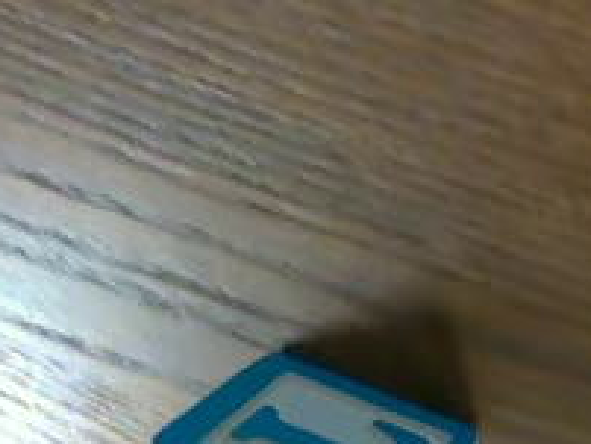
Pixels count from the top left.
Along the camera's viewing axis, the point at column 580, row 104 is 11 centimetres out.
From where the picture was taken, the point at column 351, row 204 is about 12 centimetres away.
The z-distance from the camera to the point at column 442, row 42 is 11 centimetres.
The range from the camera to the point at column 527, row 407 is 11 centimetres.
